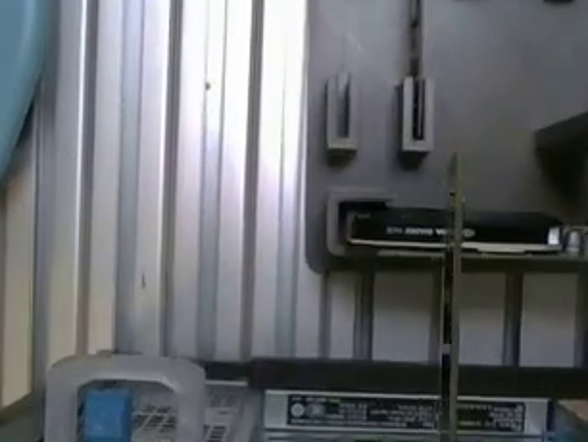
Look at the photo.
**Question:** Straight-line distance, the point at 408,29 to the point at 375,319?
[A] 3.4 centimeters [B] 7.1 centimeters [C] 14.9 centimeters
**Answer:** C

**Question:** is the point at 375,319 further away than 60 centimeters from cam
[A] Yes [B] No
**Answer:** B

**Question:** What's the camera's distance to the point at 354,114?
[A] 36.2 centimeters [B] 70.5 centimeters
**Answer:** A

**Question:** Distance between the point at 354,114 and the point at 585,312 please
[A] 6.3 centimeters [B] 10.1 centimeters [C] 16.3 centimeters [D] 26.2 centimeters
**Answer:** C

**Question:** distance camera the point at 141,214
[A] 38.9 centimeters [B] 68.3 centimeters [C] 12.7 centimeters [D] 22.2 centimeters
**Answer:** A

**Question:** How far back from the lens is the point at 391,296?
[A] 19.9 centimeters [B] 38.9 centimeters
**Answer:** B

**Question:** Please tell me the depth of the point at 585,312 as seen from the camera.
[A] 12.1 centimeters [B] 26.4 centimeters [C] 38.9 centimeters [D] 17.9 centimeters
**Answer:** C

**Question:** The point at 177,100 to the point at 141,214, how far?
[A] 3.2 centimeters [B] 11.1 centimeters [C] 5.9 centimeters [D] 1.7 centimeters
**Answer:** C

